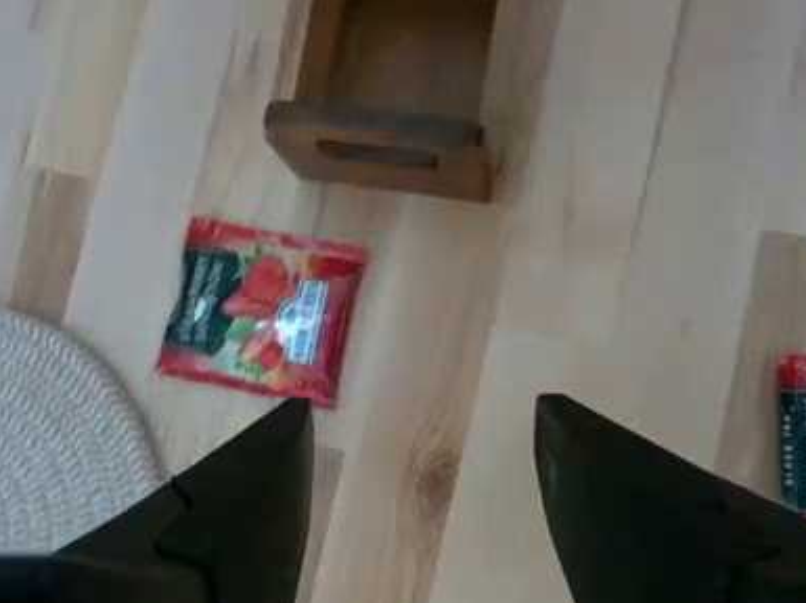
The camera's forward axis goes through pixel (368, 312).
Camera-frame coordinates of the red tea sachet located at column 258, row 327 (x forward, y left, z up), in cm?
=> 26.8, 4.2, -0.6
